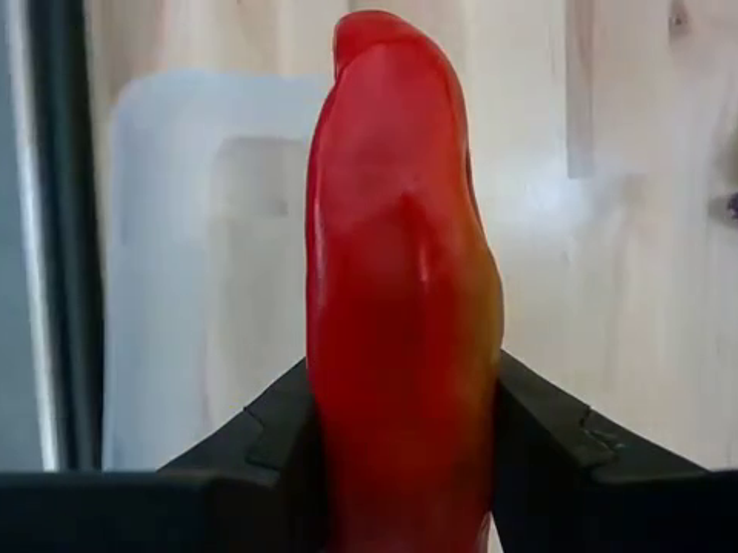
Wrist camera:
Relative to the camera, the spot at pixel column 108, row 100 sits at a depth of 24.3 cm.
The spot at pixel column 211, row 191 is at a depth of 24.0 cm.
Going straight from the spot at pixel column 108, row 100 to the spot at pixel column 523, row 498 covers 25.6 cm.
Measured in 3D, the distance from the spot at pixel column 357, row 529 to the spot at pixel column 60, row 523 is 5.2 cm.
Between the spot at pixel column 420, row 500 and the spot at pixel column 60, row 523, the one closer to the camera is the spot at pixel column 60, row 523.
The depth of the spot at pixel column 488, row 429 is 8.1 cm.
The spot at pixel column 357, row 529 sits 7.8 cm from the camera.
